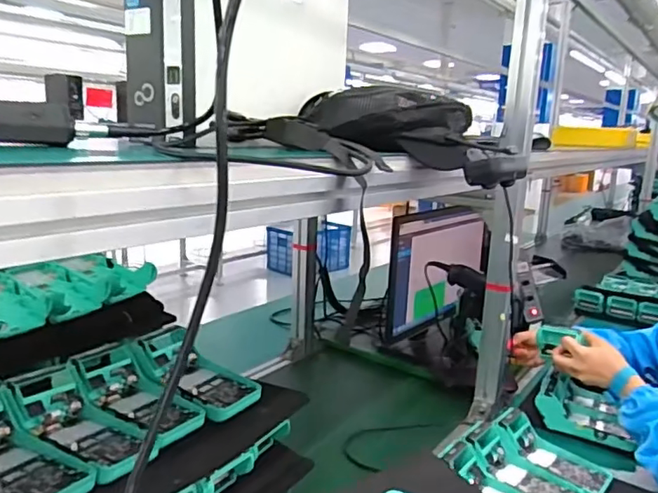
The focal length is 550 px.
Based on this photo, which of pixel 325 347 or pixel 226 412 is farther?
pixel 325 347

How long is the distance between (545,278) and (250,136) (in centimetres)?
105.9

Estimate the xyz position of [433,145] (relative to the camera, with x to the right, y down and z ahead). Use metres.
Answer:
(0.130, -0.127, 0.692)

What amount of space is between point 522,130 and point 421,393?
0.556 metres

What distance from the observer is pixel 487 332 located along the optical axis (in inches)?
39.82

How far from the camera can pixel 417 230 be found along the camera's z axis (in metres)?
1.096

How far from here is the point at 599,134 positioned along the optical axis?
7.981ft

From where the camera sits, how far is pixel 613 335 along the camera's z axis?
1189 mm

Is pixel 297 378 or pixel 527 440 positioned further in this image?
pixel 297 378

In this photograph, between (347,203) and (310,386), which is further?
(310,386)

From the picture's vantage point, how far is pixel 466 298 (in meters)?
1.104

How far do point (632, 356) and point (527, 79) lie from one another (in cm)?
67.5

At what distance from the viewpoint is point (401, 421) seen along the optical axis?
40.71 inches

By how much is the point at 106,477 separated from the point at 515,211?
2.383 feet

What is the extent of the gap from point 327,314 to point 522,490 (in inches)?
29.14

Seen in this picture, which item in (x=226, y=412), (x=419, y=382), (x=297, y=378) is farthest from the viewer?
(x=297, y=378)

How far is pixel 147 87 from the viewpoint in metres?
0.608

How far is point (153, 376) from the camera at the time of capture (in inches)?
27.67

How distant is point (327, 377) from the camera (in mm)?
1286

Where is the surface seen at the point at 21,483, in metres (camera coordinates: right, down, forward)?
(-0.274, 0.211, 0.492)

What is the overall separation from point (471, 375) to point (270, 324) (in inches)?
24.22

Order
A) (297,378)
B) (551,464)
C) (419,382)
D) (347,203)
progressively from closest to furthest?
(347,203) → (551,464) → (419,382) → (297,378)

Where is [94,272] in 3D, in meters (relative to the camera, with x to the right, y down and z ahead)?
(-0.397, 0.043, 0.935)
